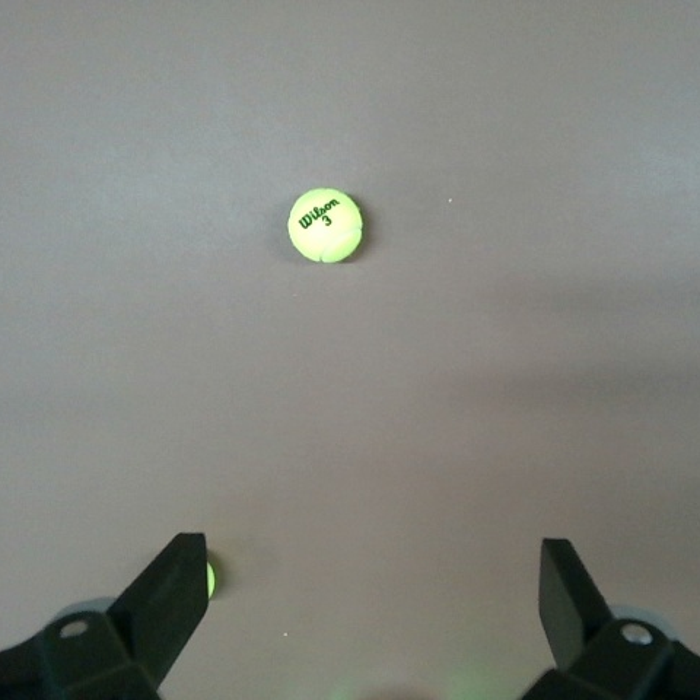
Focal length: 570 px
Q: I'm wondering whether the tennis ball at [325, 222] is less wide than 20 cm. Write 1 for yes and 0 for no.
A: 1
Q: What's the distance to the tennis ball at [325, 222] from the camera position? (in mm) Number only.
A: 505
